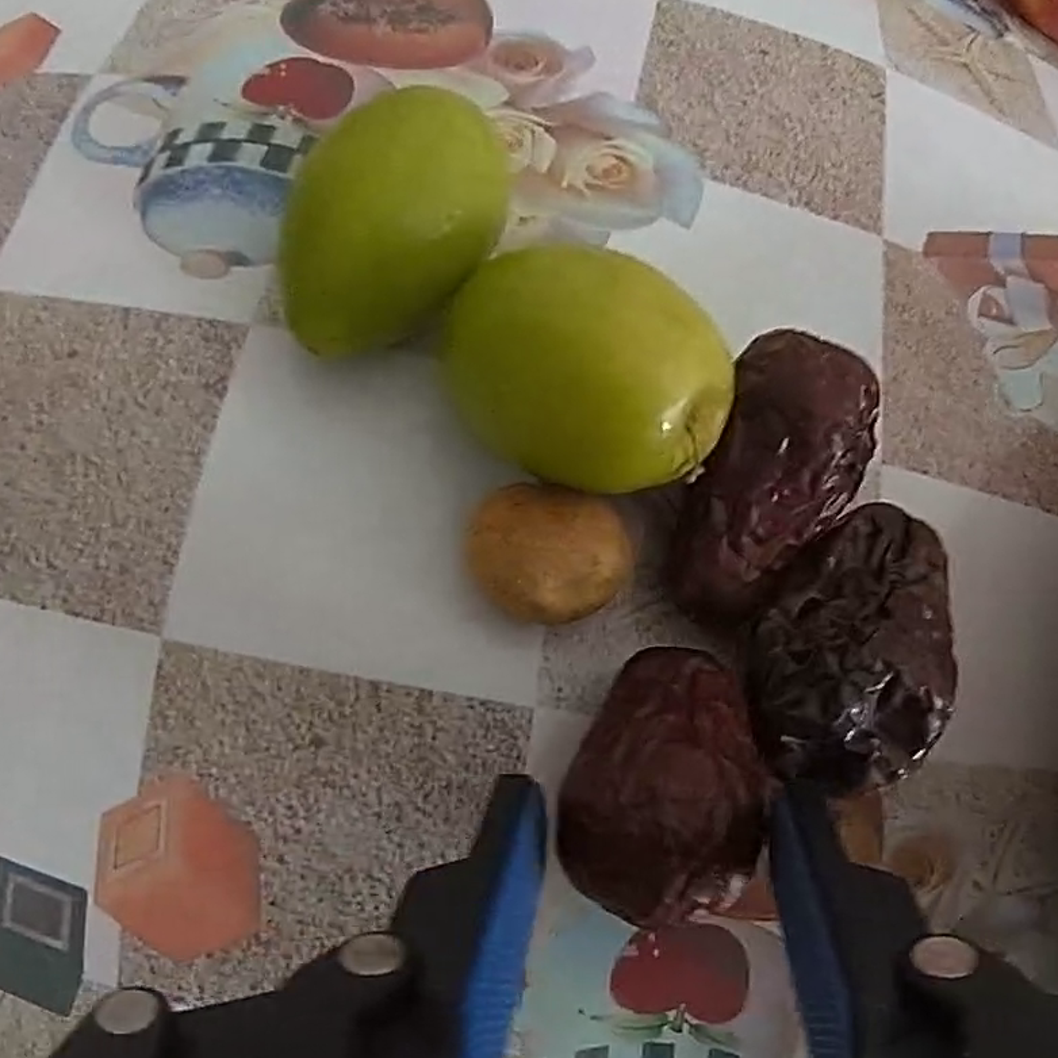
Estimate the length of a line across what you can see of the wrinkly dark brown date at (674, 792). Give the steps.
Physical span ≈ 4.2 cm
Edges: (610, 912), (738, 674)
Span in pixels = √((738 − 610)² + (912 − 674)²) = 270 px
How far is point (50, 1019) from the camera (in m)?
0.101
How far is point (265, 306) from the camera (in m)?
0.143
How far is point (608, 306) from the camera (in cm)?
12.0
